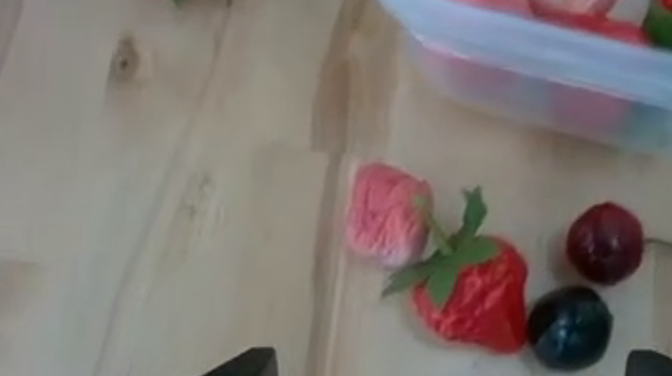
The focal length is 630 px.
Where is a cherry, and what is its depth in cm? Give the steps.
Location: (570, 321)
Opposite edges: (528, 327), (611, 327)
Apparent size = 611 - 528 = 83 px
True size ≈ 2.2 cm
Distance from the camera = focal length * true size / apparent size = 630 * 2.2 / 83 = 16.7 cm
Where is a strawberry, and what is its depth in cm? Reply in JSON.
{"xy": [466, 282], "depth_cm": 16.2}
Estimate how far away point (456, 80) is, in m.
0.19
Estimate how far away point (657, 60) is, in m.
0.13
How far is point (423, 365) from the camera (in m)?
0.18
